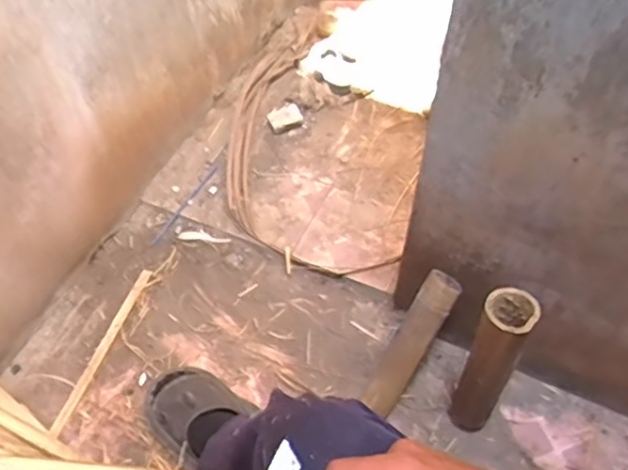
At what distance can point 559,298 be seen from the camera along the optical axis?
89.1 centimetres

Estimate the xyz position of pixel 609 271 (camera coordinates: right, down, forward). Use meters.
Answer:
(0.385, 0.047, 0.814)

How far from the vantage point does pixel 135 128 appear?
3.922ft

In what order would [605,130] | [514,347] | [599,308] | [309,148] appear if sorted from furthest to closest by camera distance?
[309,148] → [599,308] → [514,347] → [605,130]

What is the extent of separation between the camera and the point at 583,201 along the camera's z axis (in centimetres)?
75.2

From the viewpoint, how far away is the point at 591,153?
700 mm

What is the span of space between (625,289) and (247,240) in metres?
0.68

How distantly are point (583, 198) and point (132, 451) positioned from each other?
0.76 m

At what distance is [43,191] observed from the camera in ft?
3.38

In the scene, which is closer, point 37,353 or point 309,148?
point 37,353

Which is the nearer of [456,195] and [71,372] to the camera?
[456,195]

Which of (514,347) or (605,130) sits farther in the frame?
(514,347)

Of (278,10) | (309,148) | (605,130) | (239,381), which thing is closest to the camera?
(605,130)

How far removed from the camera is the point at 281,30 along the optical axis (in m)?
1.63

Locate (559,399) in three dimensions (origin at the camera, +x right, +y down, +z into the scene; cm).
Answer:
(40.5, 27.2, 103.1)

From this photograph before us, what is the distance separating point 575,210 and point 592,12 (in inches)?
10.27

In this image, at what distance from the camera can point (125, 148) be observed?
1199 millimetres

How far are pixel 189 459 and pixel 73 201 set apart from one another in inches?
19.49

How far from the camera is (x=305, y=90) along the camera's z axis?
4.756ft

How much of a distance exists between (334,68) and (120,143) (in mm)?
584

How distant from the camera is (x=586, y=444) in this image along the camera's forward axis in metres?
0.99

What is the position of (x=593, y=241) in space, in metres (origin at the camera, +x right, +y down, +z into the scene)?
(0.353, 0.008, 0.791)

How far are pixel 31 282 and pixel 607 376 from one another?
0.95 metres
